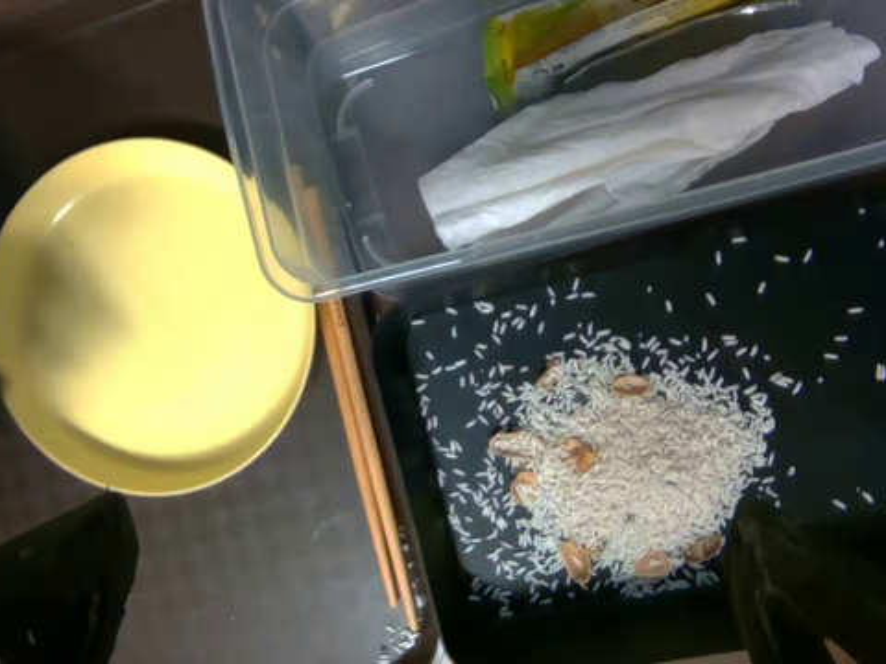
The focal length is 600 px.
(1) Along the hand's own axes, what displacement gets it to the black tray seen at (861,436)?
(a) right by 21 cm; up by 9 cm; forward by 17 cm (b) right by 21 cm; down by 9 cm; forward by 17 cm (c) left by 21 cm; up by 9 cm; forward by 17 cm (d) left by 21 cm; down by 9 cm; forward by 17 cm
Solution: b
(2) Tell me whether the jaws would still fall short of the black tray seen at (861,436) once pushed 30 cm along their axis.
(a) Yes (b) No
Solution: b
